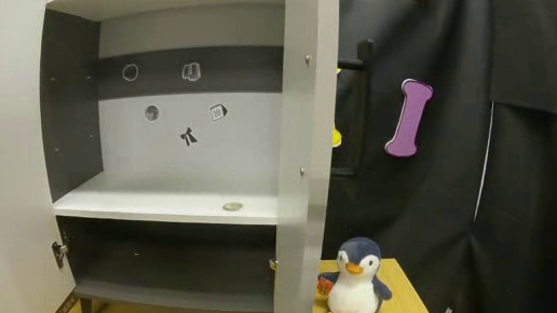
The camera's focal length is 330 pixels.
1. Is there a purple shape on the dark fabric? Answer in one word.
Yes
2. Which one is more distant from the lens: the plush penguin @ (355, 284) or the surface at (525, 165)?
the surface at (525, 165)
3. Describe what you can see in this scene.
An open cabinet with a pale upper shelf stands on the left, with a few small stickers on its back panel and a small flat item on the shelf. To the right, a plush penguin sits on a light wooden surface in front of dark fabric. A purple shape resembling a letter I hangs on the fabric.
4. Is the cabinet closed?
No, the cabinet is open.
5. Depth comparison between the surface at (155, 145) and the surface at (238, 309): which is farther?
the surface at (155, 145)
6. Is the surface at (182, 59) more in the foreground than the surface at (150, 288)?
no
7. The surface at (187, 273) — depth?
0.625 meters
